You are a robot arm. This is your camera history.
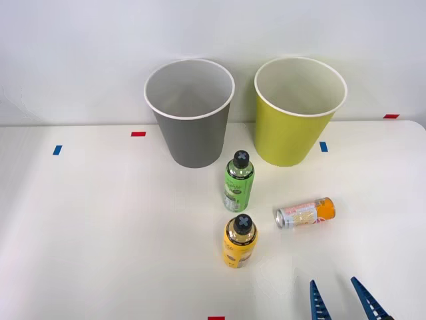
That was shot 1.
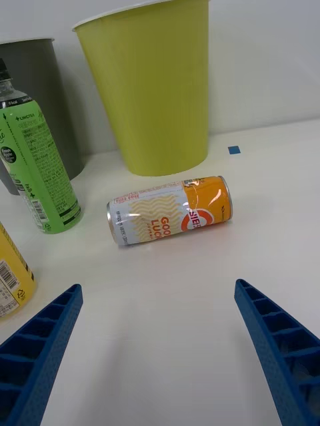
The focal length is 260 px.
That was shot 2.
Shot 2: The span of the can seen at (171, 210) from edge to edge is 2.2 inches.
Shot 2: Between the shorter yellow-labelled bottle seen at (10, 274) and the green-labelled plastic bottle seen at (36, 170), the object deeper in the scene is the green-labelled plastic bottle.
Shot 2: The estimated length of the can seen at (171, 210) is 5.1 inches.
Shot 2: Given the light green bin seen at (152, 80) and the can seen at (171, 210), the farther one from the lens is the light green bin.
